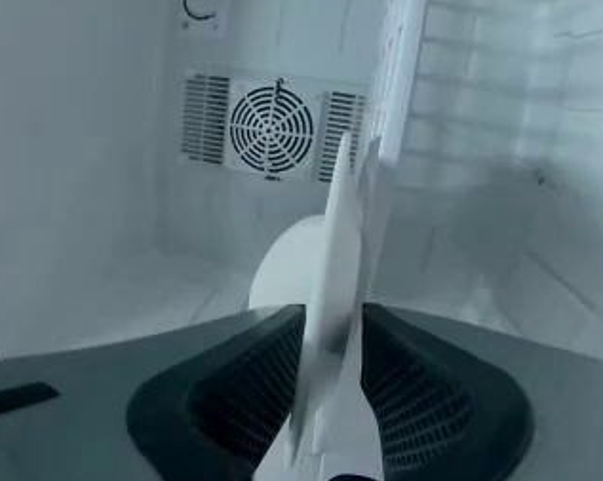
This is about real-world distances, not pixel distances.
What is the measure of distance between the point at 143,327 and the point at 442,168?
31.1 cm

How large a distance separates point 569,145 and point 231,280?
13.92 inches

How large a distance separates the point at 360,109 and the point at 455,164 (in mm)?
107

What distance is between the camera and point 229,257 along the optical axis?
12.93 inches

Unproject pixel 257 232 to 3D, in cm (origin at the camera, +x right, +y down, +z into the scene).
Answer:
(-4.6, -0.7, 30.7)

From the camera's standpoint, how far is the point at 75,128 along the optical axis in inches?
7.31

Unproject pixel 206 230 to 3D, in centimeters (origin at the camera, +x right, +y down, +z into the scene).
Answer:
(-10.6, -0.8, 31.9)

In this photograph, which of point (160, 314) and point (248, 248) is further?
point (248, 248)

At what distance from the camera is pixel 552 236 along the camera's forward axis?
196 mm

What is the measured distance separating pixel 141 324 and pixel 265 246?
5.59 inches

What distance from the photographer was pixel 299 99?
0.24 m

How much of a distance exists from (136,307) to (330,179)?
223 millimetres

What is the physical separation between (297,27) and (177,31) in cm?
12.4

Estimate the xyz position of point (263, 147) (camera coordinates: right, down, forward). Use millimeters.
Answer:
(-37, -86, 258)

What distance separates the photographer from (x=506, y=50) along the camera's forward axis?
186 mm

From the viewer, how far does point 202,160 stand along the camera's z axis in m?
0.28

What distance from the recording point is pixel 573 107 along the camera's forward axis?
158mm

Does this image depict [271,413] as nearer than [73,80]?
Yes

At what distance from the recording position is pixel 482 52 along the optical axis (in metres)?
0.19

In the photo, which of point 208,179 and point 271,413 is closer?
point 271,413

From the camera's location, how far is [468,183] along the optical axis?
0.818ft

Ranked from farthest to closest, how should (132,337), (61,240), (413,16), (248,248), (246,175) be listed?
(248,248), (246,175), (132,337), (61,240), (413,16)

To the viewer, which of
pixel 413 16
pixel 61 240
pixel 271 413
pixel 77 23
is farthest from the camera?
pixel 61 240
